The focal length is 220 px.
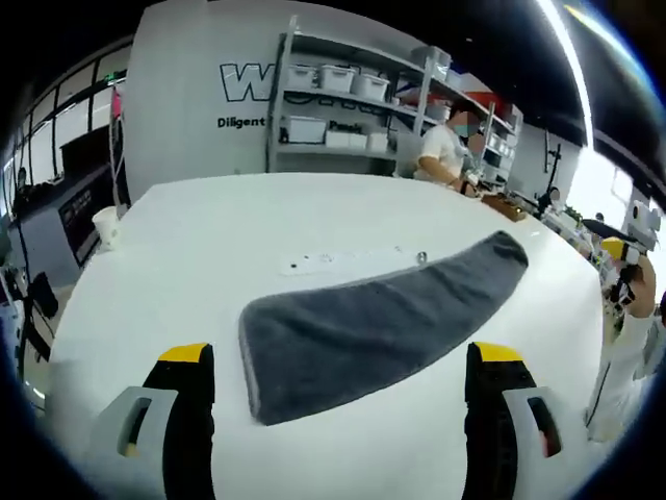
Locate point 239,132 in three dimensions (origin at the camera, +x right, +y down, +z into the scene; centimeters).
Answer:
(-105.4, -126.0, 197.6)

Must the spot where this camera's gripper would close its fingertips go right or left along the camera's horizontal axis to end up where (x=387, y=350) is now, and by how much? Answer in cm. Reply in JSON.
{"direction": "right", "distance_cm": 6.3}

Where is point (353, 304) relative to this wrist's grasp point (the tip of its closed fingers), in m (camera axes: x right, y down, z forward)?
(0.024, 0.025, 0.171)

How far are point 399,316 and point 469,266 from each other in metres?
0.263

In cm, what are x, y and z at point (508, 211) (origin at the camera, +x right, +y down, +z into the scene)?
(96.3, -21.3, 95.7)

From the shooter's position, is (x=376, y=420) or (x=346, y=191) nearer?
(x=376, y=420)

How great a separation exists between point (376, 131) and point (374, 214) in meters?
2.151

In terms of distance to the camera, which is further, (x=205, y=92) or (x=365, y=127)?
(x=365, y=127)

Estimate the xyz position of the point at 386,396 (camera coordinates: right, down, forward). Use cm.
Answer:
(5.4, 16.0, 19.9)

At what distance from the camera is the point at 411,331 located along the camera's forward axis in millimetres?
269

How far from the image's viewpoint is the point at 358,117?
7.860 ft

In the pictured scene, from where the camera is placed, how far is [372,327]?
266mm

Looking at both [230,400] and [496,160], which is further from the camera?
[496,160]

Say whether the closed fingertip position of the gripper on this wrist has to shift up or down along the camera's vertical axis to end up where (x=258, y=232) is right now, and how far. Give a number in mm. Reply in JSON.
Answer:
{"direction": "up", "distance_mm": 86}

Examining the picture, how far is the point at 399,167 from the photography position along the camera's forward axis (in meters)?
1.544

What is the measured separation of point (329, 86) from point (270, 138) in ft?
2.864

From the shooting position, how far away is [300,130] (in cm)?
190.9

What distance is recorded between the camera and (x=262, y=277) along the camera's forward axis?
33.3cm

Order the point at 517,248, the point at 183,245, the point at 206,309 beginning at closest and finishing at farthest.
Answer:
the point at 206,309 < the point at 183,245 < the point at 517,248

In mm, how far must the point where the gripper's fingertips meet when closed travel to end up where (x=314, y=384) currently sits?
114

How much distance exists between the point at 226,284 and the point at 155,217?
14.61 inches

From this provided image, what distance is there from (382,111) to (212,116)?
207.9 centimetres

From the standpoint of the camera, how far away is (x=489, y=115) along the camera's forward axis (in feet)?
7.623

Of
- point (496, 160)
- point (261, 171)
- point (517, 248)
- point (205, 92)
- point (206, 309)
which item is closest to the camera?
point (206, 309)

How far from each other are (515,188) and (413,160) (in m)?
4.214

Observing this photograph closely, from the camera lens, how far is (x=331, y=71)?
1.451m

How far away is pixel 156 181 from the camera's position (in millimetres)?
1718
